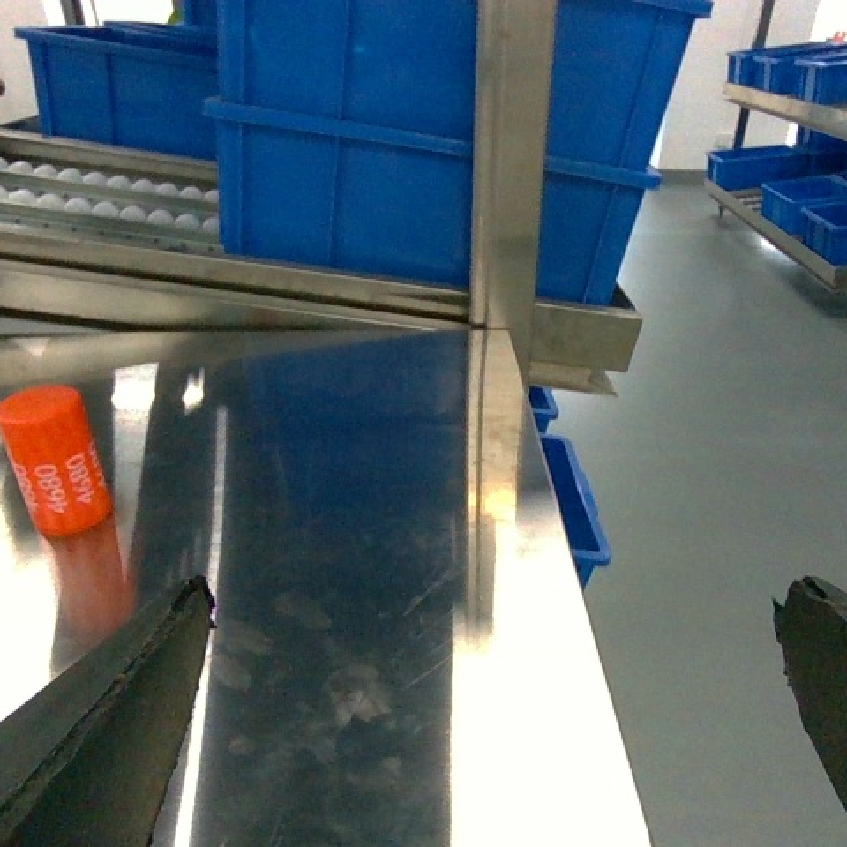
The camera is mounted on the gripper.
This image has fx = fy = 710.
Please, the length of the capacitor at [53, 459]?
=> It's 9.5 cm long.
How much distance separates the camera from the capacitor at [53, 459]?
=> Approximately 41.1 cm.
